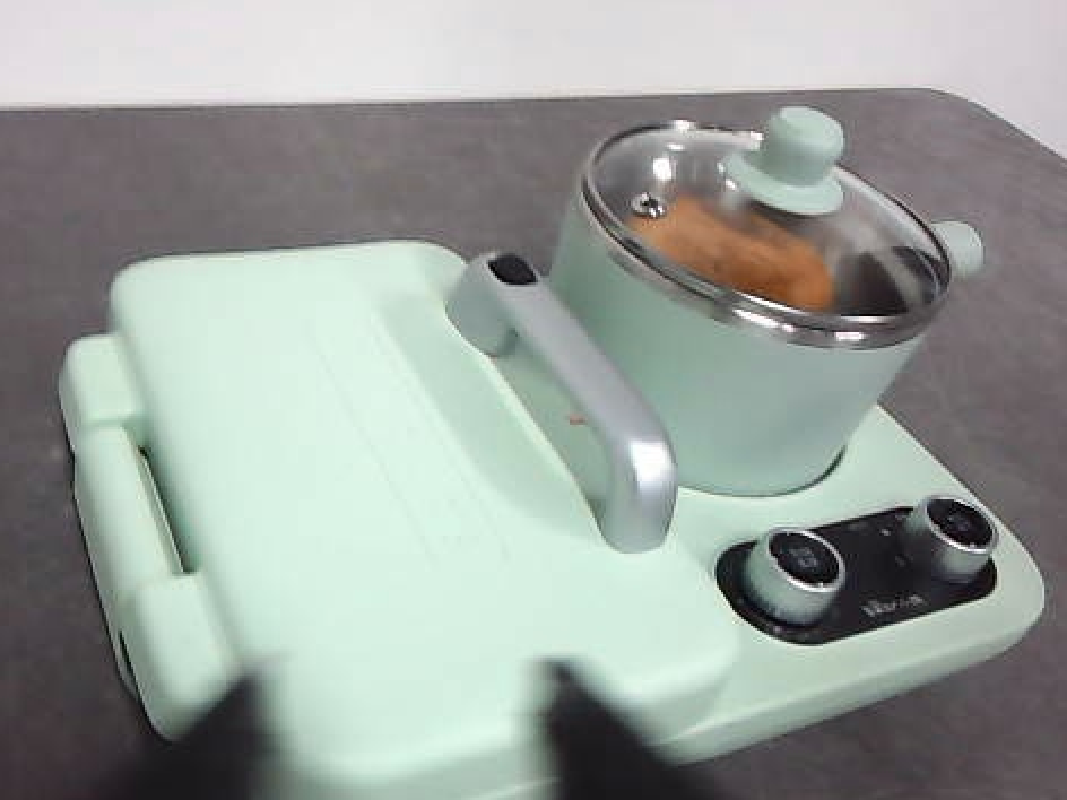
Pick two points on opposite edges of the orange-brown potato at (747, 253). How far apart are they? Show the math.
Real span ≈ 8.3 cm
Opposite edges: (640, 218), (835, 283)
Span in the image = √((835 − 640)² + (283 − 218)²) = 206 px
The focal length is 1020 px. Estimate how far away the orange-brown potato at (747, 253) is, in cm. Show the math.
Distance from the camera = focal length × real span / span in the image = 1020 × 8.3 / 206 = 41.1 cm
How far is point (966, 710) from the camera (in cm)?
44.5
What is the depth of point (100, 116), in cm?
69.0
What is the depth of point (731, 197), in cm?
42.5
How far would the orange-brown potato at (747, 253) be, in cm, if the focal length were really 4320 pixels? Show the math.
Distance from the camera = focal length × real span / span in the image = 4320 × 8.3 / 206 = 174.1 cm
